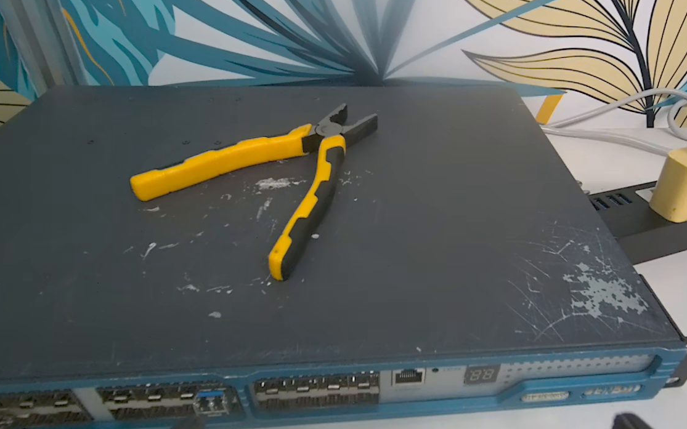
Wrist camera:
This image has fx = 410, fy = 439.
Query: Which object has the greater depth, the spot at pixel <249, 391> or the spot at pixel <636, 198>?
Result: The spot at pixel <636, 198>.
Query: How far is the network switch at <455, 244> from where the picture was taken, in cm?
Result: Approximately 23.9 centimetres.
Query: does the spot at pixel <75, 141> exceed 20 centimetres in distance from the camera
Result: Yes.
Query: From where this photo was taken, how far away is the spot at pixel <629, 382>, in cm?
Result: Approximately 19.3 centimetres.
